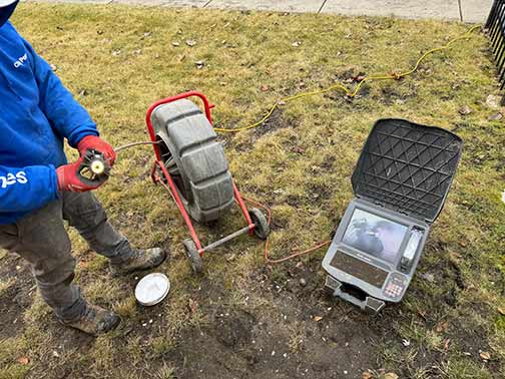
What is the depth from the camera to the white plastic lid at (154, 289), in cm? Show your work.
Edge pixels: (134, 289), (170, 289)
Physical span parallel to the image plane: about 25.3 cm
Apparent span = 170 - 134 = 36 px
Focal length: about 380 px
Distance from the camera = focal length * physical span / apparent span = 380 * 25.3 / 36 = 267.1 cm
